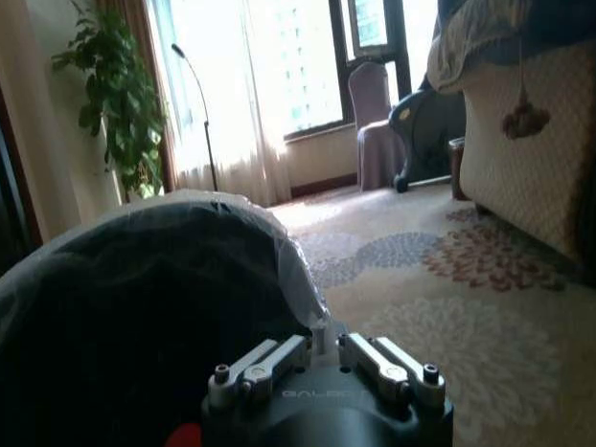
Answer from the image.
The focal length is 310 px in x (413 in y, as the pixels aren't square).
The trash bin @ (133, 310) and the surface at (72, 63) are 3.10 m apart.
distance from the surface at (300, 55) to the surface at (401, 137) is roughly 1.44 m
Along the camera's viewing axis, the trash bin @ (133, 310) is 0.22 m out.
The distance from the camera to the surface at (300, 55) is 3.26 m.
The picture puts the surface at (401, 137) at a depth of 2.35 m.
